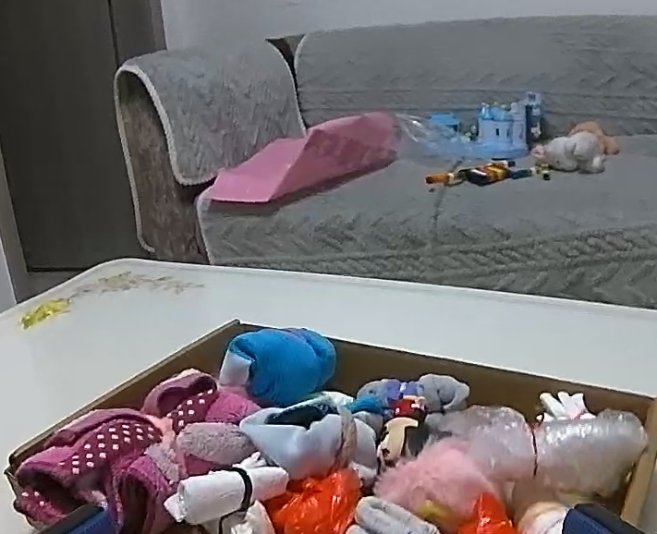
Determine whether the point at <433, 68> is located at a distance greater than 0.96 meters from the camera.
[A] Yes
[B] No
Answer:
A
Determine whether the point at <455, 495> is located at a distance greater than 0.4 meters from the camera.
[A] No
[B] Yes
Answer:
A
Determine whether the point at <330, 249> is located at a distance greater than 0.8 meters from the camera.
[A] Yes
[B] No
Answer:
A
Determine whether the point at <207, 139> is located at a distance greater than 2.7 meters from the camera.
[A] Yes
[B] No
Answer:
B
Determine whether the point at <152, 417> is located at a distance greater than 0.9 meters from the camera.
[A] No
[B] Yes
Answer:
A
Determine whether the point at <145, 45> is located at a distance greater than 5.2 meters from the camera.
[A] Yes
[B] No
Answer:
B
